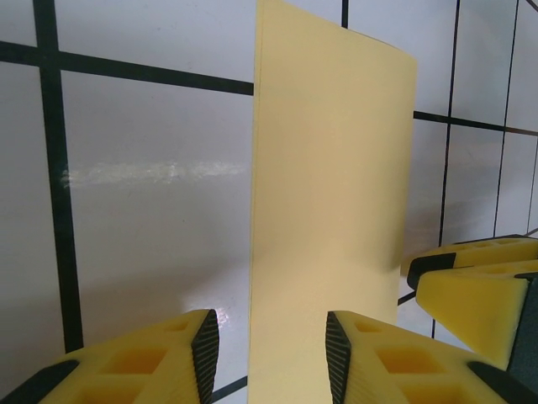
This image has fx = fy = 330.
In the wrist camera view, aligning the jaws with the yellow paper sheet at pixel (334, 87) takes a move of 2.5 centimetres to the right and 5.5 centimetres up.
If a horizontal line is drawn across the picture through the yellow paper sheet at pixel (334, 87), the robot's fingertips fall below it.
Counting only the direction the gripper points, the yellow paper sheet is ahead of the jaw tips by 6.8 centimetres.
